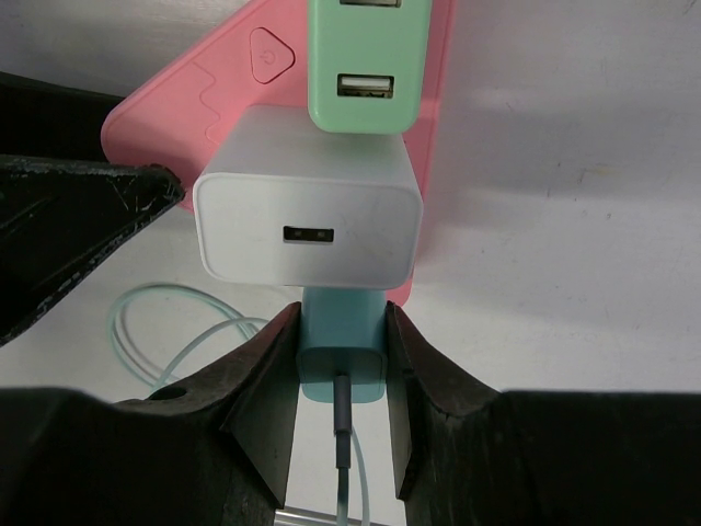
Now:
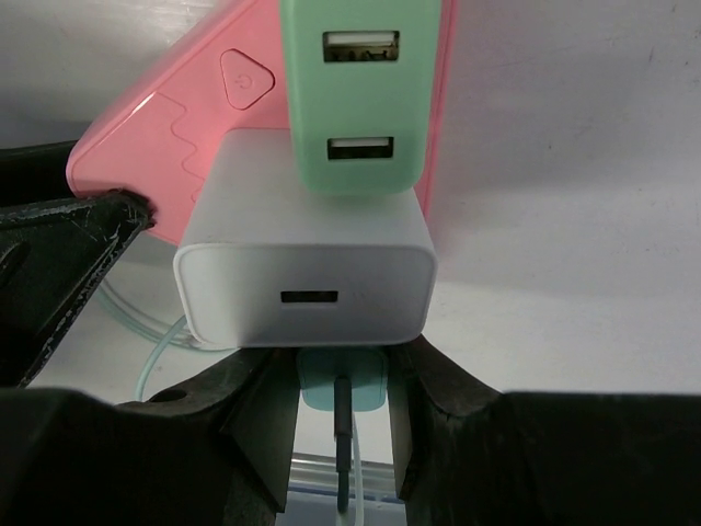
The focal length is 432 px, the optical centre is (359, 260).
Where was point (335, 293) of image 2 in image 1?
moved
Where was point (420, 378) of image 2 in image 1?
on the gripper
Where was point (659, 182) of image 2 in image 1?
[563, 274]
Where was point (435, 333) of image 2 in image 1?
hidden
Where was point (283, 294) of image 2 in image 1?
moved
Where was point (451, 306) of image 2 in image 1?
hidden
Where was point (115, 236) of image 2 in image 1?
moved
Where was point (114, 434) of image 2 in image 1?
on the gripper
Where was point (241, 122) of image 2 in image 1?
moved
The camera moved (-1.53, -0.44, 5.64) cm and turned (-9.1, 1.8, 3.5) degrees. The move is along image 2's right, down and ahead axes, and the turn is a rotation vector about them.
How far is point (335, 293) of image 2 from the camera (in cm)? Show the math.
Match in image 1: it moved, so can't triangulate
Depth by eye ≈ 9.6 cm
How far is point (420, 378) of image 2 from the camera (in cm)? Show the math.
Match in image 1: it moves with the camera, so can't triangulate
Depth by eye ≈ 8.4 cm
